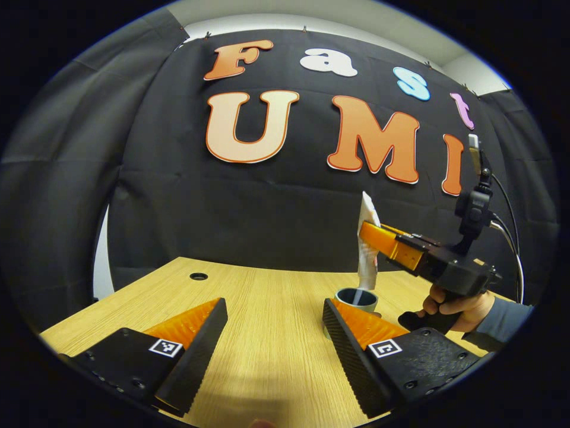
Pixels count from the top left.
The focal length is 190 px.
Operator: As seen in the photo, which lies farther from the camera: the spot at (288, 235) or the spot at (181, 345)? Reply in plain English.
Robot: The spot at (288, 235) lies farther out.
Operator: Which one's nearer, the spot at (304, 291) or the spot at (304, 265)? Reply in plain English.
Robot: The spot at (304, 291) is closest.
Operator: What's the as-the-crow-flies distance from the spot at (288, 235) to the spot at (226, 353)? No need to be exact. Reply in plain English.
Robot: I'd say 48 centimeters.
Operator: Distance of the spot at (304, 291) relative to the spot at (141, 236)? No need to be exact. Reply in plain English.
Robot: The distance is about 61 centimeters.
